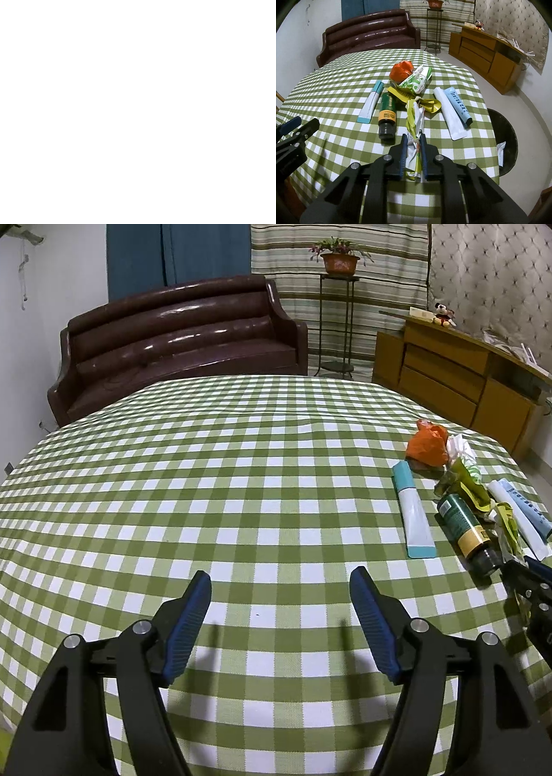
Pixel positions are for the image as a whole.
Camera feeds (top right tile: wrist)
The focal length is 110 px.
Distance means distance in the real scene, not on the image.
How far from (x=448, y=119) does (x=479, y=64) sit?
1.59m

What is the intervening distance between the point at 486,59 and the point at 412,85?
1.52 metres

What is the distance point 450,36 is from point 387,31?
120.7cm

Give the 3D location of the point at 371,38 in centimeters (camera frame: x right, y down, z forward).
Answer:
(-78.8, -132.7, 148.7)

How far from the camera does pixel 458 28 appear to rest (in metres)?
1.49

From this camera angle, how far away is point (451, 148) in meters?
0.12

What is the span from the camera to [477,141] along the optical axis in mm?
117

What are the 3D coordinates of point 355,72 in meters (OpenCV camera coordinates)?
(-0.167, -0.108, 0.253)

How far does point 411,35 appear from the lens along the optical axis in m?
1.56

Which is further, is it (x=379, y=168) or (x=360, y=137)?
(x=360, y=137)

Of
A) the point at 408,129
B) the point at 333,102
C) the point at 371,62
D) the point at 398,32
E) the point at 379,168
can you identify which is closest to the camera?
the point at 379,168

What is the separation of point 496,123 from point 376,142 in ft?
1.24

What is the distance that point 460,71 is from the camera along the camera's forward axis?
24.0 centimetres

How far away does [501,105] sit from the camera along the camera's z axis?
0.93 meters

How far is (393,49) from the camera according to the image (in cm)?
41.1

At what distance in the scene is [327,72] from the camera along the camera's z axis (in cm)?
29.2

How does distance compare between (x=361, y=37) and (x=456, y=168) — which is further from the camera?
(x=361, y=37)
